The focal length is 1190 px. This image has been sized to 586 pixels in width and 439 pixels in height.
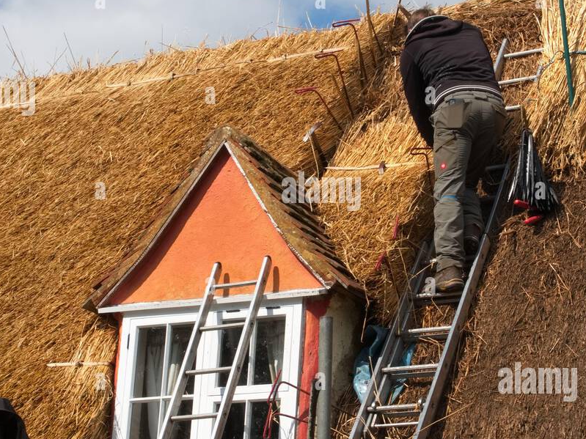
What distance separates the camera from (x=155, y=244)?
9065 millimetres

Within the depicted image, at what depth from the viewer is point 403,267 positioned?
27.4ft

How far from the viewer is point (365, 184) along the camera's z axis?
29.0 ft

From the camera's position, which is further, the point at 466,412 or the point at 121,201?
the point at 121,201

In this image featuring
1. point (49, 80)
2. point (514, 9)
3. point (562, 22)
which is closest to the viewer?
point (562, 22)

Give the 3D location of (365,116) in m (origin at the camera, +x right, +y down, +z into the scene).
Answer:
(0.61, -0.87, 10.06)

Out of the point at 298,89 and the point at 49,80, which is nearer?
the point at 298,89

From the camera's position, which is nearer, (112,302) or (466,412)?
(466,412)

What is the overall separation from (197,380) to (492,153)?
2767 millimetres

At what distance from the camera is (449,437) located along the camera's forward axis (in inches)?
287

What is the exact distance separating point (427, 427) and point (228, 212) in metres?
2.50

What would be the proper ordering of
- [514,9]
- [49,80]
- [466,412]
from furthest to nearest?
[49,80]
[514,9]
[466,412]

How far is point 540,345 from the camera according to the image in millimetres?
7430

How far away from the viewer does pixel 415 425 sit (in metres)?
7.44

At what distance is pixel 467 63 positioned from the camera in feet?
28.5

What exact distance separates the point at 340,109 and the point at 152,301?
2546 mm

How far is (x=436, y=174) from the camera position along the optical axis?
842cm

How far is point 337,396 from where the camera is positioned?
316 inches

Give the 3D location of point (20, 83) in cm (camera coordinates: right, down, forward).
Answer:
(-305, -153, 1345)

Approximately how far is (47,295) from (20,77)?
4.71 meters

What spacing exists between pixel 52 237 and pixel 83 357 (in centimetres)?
173

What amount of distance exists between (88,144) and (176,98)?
94 cm

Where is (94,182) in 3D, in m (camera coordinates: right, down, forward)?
(-1.77, -0.33, 10.70)
